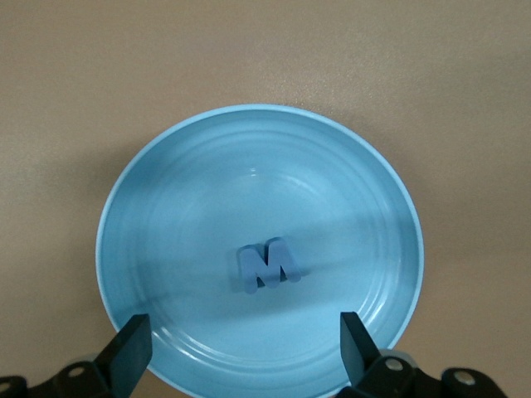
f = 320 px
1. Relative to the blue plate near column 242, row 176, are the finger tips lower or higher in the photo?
lower
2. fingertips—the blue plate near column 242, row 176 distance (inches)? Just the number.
3.3
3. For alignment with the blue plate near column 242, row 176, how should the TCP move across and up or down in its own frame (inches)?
left: 0.2; up: 2.8
